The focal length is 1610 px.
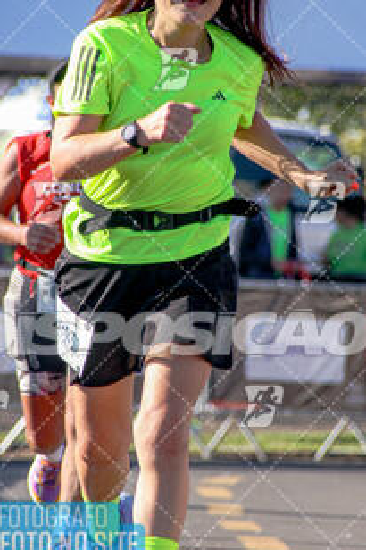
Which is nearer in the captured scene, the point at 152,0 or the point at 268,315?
the point at 152,0

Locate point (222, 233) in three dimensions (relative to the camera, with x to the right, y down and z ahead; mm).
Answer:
(111, -118, 4523)

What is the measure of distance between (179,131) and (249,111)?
0.76 metres

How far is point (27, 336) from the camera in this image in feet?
19.8

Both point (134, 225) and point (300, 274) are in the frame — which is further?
point (300, 274)

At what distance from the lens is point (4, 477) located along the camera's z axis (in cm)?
974

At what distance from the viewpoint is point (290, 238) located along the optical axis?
50.8ft

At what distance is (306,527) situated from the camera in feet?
26.6

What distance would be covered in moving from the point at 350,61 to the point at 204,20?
341 inches

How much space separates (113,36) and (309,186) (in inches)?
27.3

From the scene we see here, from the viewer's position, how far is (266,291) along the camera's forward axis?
11.0 metres

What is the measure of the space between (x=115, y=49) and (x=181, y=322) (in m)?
0.76

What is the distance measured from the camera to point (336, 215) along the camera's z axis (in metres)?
13.0

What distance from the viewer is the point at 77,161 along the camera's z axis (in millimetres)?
4172

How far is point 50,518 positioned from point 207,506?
2.40 m

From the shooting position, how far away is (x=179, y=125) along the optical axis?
3.91 metres

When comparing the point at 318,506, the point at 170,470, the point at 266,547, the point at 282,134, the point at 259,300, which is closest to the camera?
the point at 170,470

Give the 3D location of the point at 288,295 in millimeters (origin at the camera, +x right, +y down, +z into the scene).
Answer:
(724, 141, 11060)

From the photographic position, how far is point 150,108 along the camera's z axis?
4.33 metres

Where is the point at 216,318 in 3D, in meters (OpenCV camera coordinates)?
(0.09, 0.12, 4.35)

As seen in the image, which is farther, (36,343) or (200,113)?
(36,343)

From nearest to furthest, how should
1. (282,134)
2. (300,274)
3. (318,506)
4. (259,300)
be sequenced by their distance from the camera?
(318,506), (259,300), (300,274), (282,134)

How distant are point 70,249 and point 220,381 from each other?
21.7 ft
